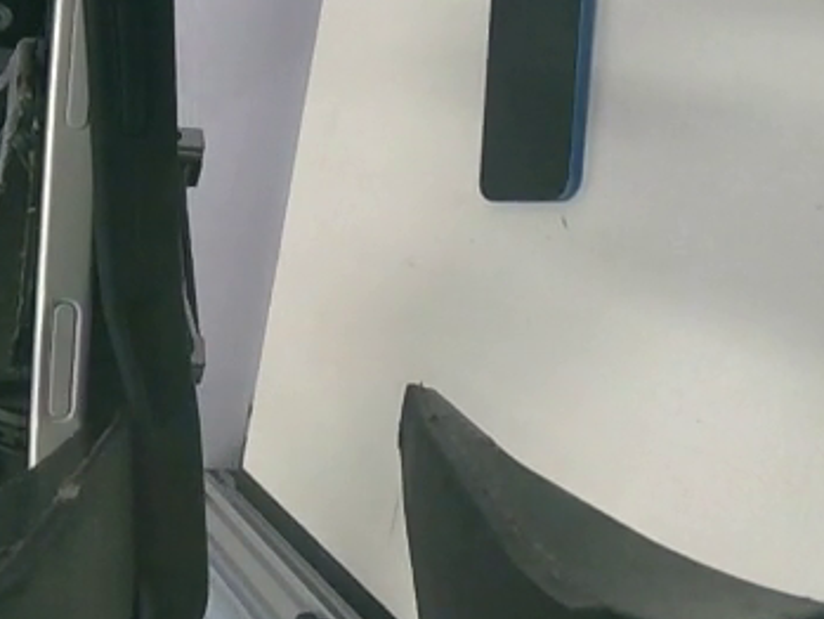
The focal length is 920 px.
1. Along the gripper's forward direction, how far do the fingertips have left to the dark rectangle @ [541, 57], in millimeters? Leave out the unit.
322
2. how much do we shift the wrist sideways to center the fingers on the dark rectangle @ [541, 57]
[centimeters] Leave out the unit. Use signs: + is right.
13.7
